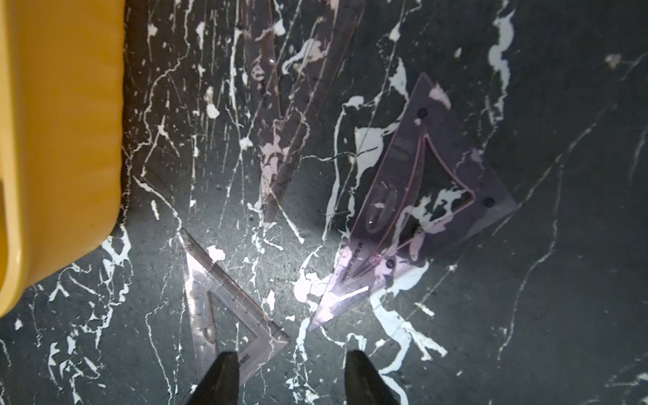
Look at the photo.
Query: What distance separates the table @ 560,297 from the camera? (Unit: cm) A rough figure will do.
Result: 14 centimetres
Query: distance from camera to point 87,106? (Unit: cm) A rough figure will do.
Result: 12 centimetres
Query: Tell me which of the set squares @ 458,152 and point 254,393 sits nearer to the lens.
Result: the set squares @ 458,152
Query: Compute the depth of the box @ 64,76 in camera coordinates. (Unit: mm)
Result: 104 millimetres
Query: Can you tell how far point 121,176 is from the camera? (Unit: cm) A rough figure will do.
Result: 16 centimetres
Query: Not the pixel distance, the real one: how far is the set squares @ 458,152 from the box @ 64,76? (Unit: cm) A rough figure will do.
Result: 17 centimetres
